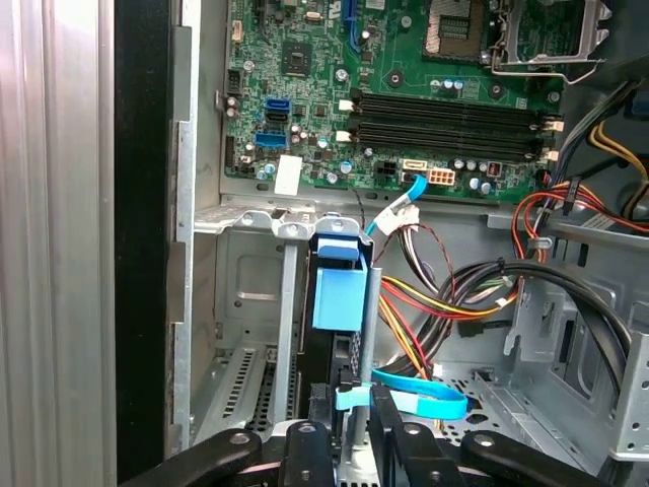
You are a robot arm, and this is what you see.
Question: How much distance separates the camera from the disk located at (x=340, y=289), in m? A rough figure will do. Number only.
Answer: 0.17

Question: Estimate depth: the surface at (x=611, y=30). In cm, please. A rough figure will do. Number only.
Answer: 26

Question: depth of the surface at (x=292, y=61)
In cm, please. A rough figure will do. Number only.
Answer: 28

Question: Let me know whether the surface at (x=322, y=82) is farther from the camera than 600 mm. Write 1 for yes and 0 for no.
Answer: 0

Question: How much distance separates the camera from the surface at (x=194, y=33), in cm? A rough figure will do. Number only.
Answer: 14

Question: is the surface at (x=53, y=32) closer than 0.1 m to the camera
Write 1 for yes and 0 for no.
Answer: 0

